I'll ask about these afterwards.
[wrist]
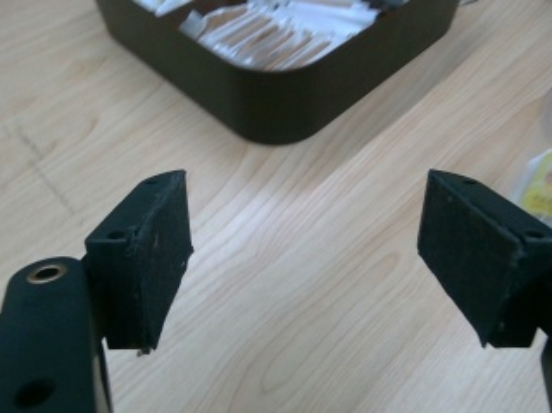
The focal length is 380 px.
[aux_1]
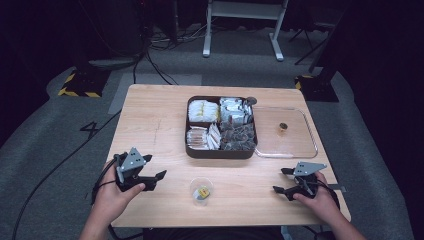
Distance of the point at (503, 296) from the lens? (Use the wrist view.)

About 7.4 cm

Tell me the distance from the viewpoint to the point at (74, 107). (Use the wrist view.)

About 29.3 cm

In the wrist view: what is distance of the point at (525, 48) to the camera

About 32.0 cm

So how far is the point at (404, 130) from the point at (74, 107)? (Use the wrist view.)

About 25.2 cm

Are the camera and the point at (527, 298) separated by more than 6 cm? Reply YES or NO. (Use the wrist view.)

YES

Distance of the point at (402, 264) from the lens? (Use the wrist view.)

About 21.4 cm

